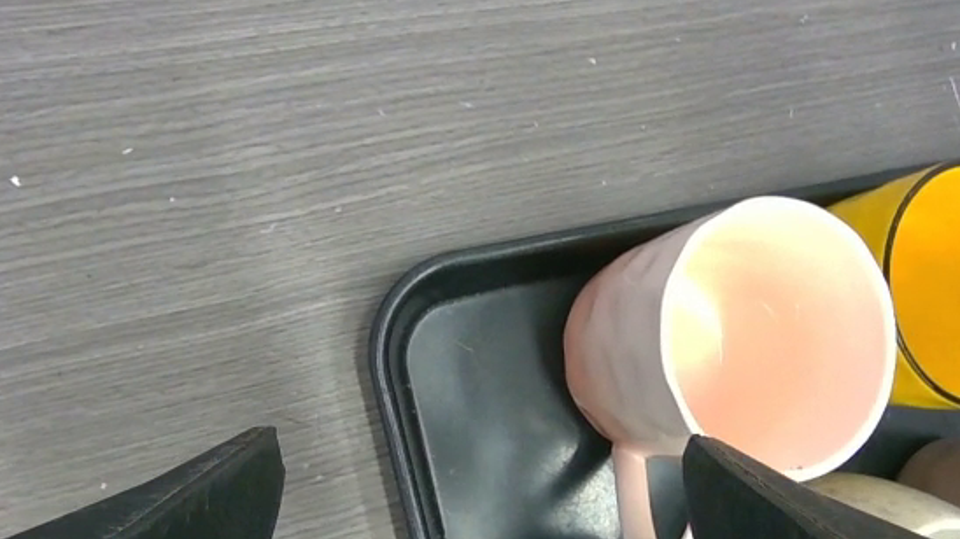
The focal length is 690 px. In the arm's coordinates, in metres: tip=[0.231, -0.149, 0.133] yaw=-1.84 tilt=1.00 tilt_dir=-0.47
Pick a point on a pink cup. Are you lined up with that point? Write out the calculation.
Pink cup: pixel (741, 329)
Spot straight below the gripper: (403, 438)
Gap right in the picture: about 0.136 m
Gap up in the picture: about 0.044 m
Picture right, in the arm's axes = (cos(yaw), sin(yaw)) = (cos(-1.84), sin(-1.84)) = (-0.266, -0.964)
Picture up, in the arm's axes = (-sin(yaw), cos(yaw)) = (0.964, -0.266)
Move = gap right * picture right + gap up * picture up = 0.136 * (-0.266, -0.964) + 0.044 * (0.964, -0.266) = (0.006, -0.143) m
Target = tip + move = (0.231, -0.149) + (0.006, -0.143) = (0.237, -0.292) m
Distance to move = sqrt(0.006^2 + (-0.143)^2) = 0.143 m
Lined up (within 0.02 m)? 0.143 >= 0.02, so no
